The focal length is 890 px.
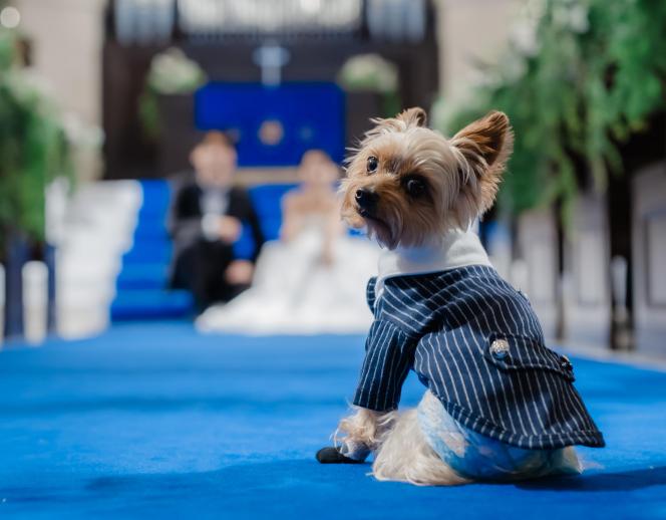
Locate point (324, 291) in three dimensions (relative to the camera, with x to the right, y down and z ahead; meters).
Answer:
(-0.08, 0.29, 8.06)

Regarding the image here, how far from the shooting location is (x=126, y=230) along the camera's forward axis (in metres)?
11.2

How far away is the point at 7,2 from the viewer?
234 inches

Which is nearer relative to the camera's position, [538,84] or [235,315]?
[538,84]

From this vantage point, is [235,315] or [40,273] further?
[40,273]

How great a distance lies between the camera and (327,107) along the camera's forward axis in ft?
48.6

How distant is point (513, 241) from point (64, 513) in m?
5.98

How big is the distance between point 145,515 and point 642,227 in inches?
158

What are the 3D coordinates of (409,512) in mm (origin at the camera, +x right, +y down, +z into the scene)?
(130, 428, 1515)

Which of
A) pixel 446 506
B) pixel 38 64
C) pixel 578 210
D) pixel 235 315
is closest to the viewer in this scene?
pixel 446 506

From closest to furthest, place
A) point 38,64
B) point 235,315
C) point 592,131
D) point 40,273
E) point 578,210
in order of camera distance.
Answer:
point 592,131 < point 578,210 < point 235,315 < point 40,273 < point 38,64

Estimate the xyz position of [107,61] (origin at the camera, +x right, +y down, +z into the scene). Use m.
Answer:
(-3.69, -3.25, 14.65)

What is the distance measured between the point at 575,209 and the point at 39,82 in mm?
3726

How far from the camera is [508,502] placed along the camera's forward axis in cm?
158

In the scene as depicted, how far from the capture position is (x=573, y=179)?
5258mm

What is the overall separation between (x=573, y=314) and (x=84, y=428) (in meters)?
4.01

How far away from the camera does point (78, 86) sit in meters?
14.2

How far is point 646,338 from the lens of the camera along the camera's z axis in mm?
4934

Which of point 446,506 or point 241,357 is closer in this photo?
point 446,506

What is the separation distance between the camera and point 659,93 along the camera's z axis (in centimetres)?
384

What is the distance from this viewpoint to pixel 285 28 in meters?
15.2

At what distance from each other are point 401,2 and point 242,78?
3071 millimetres

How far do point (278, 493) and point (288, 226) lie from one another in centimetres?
678
